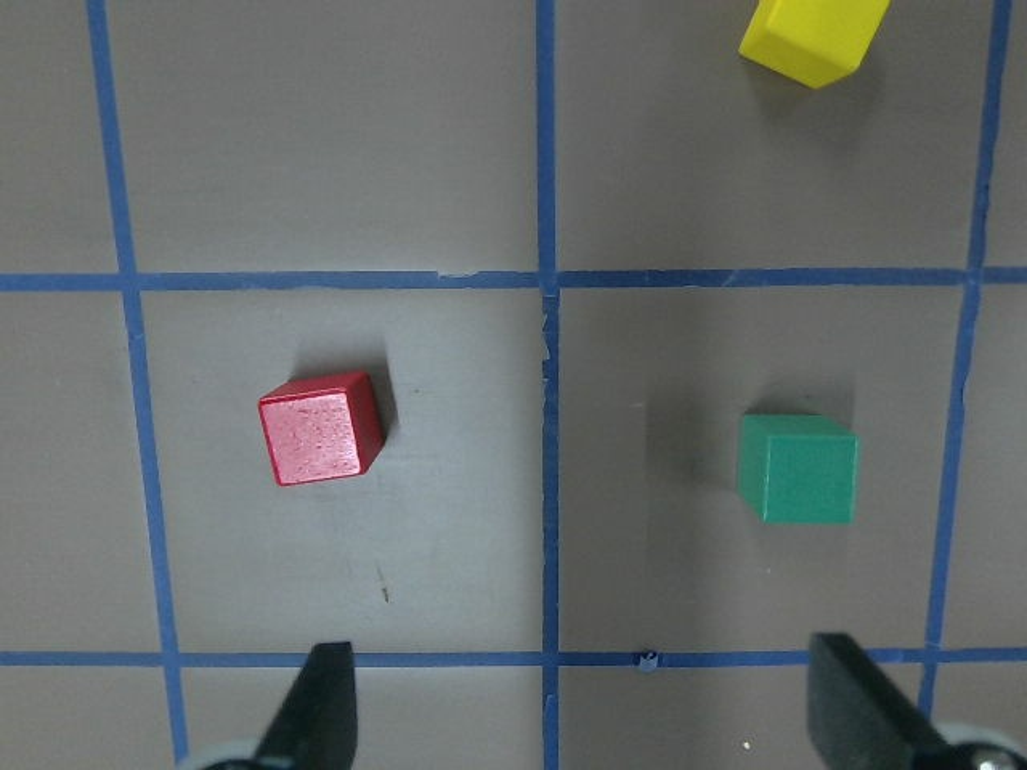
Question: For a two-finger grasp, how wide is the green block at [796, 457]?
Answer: about 6.4 centimetres

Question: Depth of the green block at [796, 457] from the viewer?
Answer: about 39.3 centimetres

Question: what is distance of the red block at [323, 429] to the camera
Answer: about 38.9 centimetres

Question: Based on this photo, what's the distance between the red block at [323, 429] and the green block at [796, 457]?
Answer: about 24.9 centimetres

